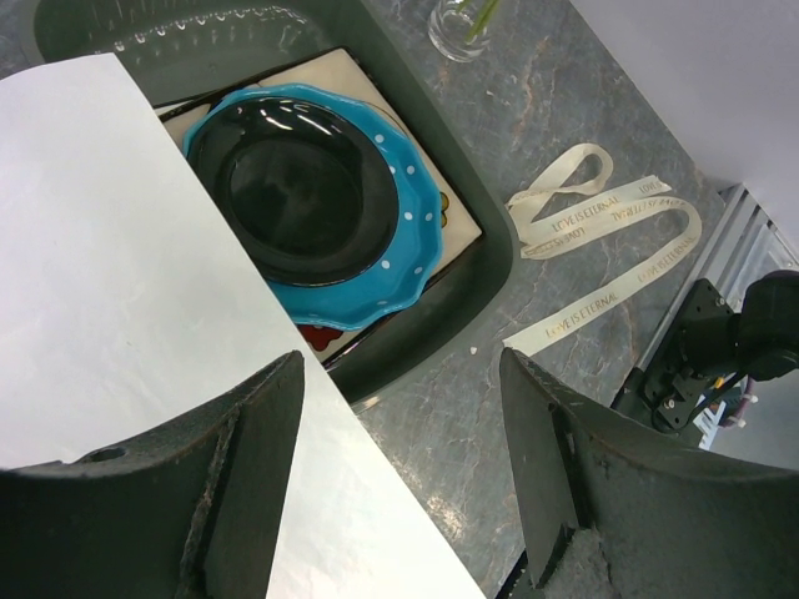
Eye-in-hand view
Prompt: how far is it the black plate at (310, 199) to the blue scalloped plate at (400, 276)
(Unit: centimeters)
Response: 8.8

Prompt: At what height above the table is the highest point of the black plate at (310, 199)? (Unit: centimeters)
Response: 6.6

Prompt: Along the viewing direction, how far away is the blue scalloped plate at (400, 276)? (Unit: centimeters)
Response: 37.4

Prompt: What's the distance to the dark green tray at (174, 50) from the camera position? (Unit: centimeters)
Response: 39.3

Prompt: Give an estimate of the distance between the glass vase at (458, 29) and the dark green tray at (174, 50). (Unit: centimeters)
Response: 29.5

